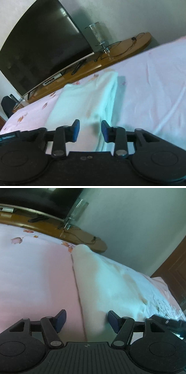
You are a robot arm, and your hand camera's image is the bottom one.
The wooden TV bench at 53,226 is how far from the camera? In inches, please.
25.3 in
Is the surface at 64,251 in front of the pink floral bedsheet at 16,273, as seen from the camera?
no
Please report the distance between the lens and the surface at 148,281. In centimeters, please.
66.9 cm
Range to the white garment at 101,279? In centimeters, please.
20.1 cm
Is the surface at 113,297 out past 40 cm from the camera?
no
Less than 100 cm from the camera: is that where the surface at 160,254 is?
no
